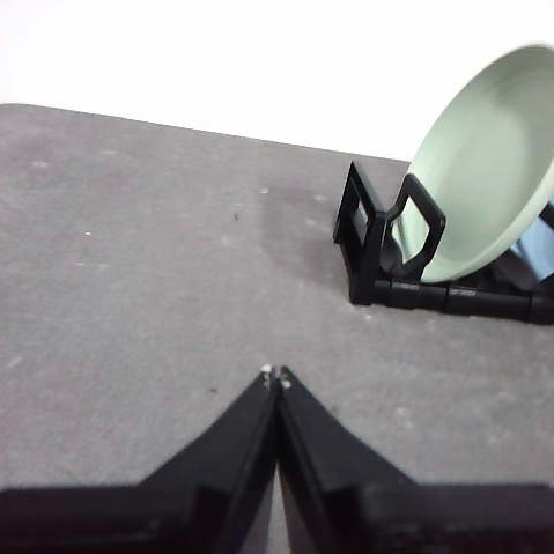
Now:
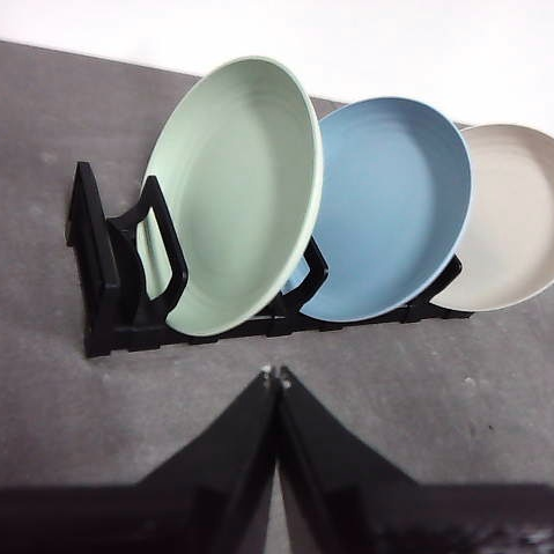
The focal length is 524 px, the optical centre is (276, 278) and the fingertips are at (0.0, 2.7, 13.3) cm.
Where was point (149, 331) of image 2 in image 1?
[405, 290]
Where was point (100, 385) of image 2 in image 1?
[362, 321]
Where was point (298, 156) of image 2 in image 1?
out of view
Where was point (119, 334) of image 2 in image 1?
[378, 289]
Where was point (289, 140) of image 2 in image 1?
[546, 103]
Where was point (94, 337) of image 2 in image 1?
[356, 286]
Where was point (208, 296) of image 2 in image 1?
[458, 260]
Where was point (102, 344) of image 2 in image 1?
[363, 293]
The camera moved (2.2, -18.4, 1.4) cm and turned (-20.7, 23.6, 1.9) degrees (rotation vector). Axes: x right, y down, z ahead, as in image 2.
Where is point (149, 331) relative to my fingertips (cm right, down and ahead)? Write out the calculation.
In image 1: (405, 290)
Lens distortion: small
Corrected for the turn = (405, 290) rotated by (20.7, -23.6, -1.9) degrees = (181, 91)
Parallax in y = 91 - 331 = -240 px
Pixels from centre = 91 - 278 = -187 px
Depth = (focal length * move down - pixels from centre * move ahead) / parallax = (524 * (-18.4) - (-187) * 1.4) / (-240) = (-9641.6 - (-261.8)) / (-240) = -9379.8 / (-240) = 39.1 cm
Right of the camera = (x - centre x) * depth / focal length = (149 - 276) * 39.1 / 524 = -9.5 cm
Down from the camera = (y - centre y) * depth / focal length = (331 - 278) * 39.1 / 524 = 4.0 cm
From the fingertips = (right, down, depth) - fingertips = (-9.5, 4.0, 39.1) - (0.0, 2.7, 13.3) = (-9.5, 1.3, 25.8) cm
Between the fingers? no
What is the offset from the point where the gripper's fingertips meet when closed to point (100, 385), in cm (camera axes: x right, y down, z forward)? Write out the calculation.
In image 1: (362, 321)
Lens distortion: small
Corrected for the turn = (362, 321) rotated by (20.7, -23.6, -1.9) degrees = (137, 124)
Parallax in y = 124 - 385 = -261 px
Pixels from centre = 124 - 278 = -154 px
Depth = (focal length * move down - pixels from centre * move ahead) / parallax = (524 * (-18.4) - (-154) * 1.4) / (-261) = (-9641.6 - (-215.6)) / (-261) = -9426 / (-261) = 36.1 cm
Right of the camera = (x - centre x) * depth / focal length = (100 - 276) * 36.1 / 524 = -12.1 cm
Down from the camera = (y - centre y) * depth / focal length = (385 - 278) * 36.1 / 524 = 7.4 cm
From the fingertips = (right, down, depth) - fingertips = (-12.1, 7.4, 36.1) - (0.0, 2.7, 13.3) = (-12.1, 4.7, 22.8) cm
Between the fingers? no
